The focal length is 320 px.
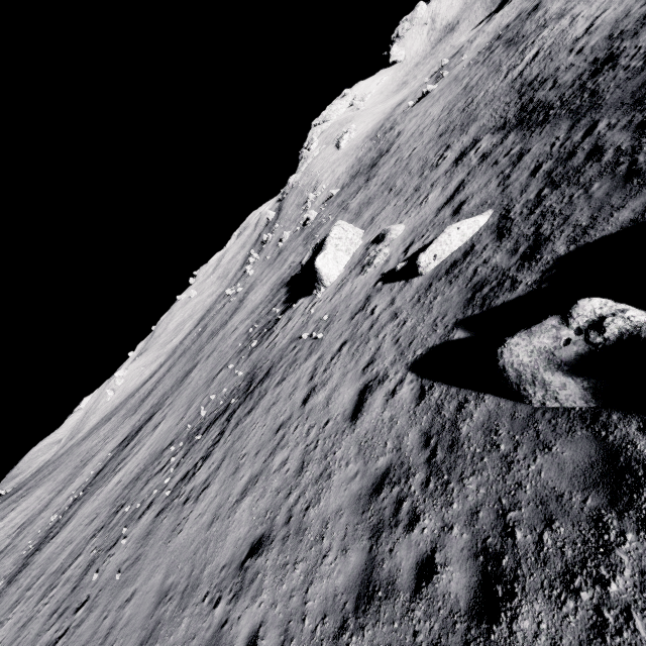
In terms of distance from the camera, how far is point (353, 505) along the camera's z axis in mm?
6879

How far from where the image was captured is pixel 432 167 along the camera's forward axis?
2309cm

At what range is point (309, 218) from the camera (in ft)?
188

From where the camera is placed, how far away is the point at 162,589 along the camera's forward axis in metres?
9.95

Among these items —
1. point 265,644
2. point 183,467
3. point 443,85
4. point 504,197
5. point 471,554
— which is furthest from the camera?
point 443,85

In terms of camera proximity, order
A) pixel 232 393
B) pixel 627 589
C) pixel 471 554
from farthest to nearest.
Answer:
1. pixel 232 393
2. pixel 471 554
3. pixel 627 589

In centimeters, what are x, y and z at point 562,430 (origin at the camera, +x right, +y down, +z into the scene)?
(356, 160, 480)

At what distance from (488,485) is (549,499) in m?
0.89

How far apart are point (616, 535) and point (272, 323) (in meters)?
22.5

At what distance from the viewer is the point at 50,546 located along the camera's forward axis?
24250 mm

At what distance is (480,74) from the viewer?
32812 mm

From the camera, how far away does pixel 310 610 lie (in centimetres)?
590

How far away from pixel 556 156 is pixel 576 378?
374 inches

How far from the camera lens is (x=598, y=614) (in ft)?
10.9

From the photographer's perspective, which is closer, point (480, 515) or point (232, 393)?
point (480, 515)

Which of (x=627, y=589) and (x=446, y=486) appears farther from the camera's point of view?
(x=446, y=486)

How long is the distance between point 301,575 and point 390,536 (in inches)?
89.3

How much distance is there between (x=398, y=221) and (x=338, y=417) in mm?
13995

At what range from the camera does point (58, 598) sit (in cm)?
1560

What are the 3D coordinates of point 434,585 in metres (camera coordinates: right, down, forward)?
(1.62, 3.81, 4.68)

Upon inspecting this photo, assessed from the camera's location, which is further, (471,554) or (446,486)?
(446,486)

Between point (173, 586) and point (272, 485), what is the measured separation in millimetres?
4229

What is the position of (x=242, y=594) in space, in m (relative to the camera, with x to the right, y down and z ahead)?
(-1.84, 6.21, 7.40)
